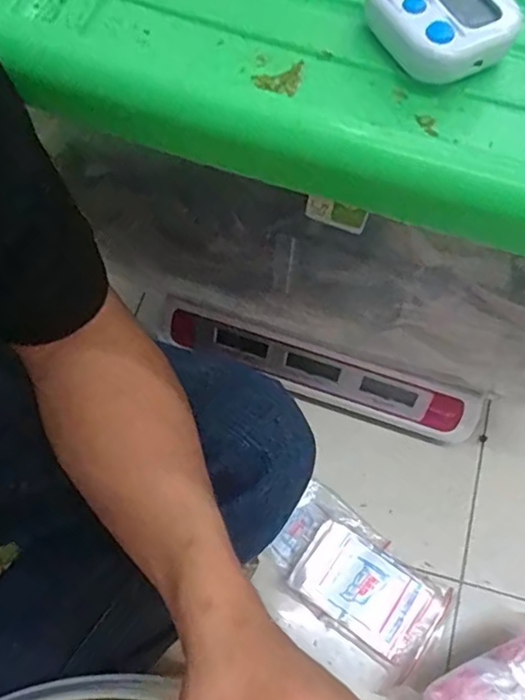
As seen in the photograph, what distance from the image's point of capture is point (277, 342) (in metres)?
0.544

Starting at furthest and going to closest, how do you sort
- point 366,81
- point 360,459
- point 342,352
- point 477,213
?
point 360,459 → point 342,352 → point 366,81 → point 477,213

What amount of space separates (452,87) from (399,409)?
0.329 m

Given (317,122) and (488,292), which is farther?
(488,292)

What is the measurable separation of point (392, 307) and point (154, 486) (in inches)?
8.25

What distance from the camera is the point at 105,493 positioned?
29.7cm

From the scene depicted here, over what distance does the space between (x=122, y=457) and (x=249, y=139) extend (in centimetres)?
17.1

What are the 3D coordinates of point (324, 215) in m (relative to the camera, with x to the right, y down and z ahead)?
(0.036, -0.077, 0.334)

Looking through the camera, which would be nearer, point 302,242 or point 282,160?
point 282,160

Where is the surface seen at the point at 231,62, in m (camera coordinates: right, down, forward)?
(-0.015, -0.141, 0.294)

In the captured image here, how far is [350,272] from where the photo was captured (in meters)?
0.377

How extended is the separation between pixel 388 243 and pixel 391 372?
0.661 ft

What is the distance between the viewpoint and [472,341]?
1.317 feet

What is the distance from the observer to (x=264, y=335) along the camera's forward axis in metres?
0.544

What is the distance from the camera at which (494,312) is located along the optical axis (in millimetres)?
360

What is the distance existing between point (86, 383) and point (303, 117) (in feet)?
0.605

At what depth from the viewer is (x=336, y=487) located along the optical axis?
56.3 cm

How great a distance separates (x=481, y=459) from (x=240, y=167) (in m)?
0.430

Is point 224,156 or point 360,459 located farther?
point 360,459

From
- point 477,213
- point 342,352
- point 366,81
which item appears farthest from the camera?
point 342,352

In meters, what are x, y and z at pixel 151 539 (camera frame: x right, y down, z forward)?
(-0.053, 0.092, 0.268)

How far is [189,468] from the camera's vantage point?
0.297m

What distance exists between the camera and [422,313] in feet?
1.274
